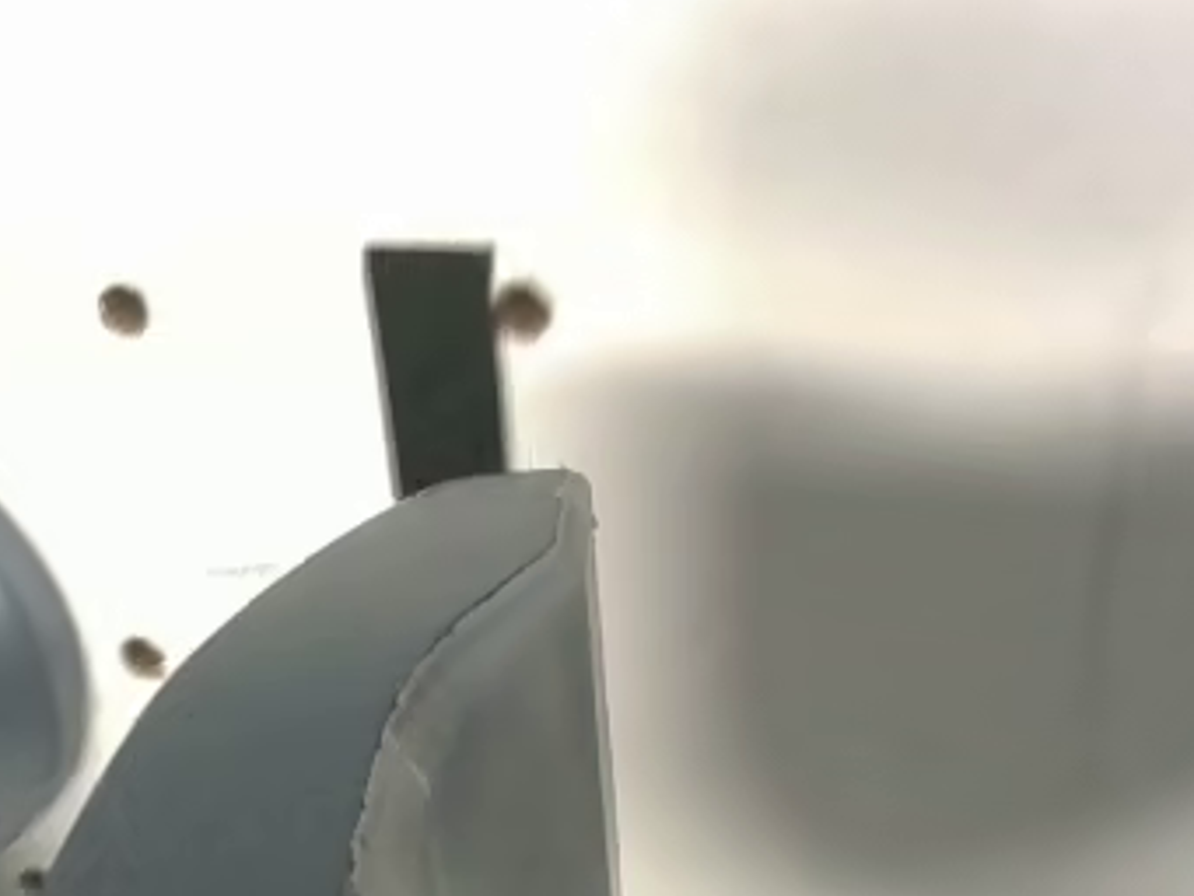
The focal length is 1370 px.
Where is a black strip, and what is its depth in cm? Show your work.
Pixel: (432, 365)
Edge pixels: (379, 371), (498, 361)
Span in pixels = sqrt((498 - 379)^2 + (371 - 361)^2) = 119 px
Real span ≈ 1.9 cm
Depth = focal length * real span / span in pixels = 1370 * 1.9 / 119 = 21.9 cm
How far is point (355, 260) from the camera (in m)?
0.204
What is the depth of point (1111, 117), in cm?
17.5
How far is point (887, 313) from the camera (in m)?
0.194
